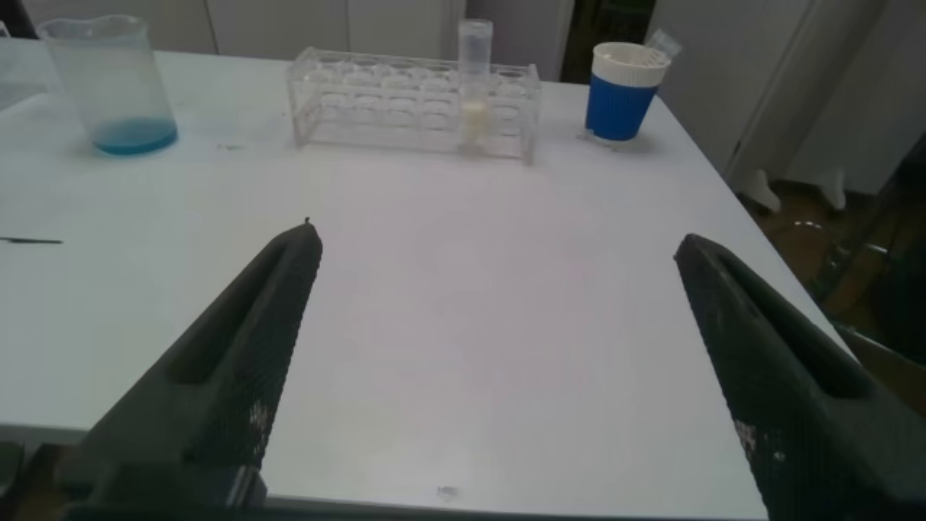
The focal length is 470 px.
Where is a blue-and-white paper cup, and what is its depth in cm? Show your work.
Position in the image: (628, 65)
Opposite edges: (622, 141), (633, 43)
Size in pixels = √((633 − 622)² + (141 − 43)²) = 99 px
Actual size ≈ 10.2 cm
Distance = focal length × actual size ÷ size in pixels = 470 × 10.2 ÷ 99 = 48.4 cm
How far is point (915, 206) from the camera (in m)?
1.575
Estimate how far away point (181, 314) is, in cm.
29.5
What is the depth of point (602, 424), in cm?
25.7
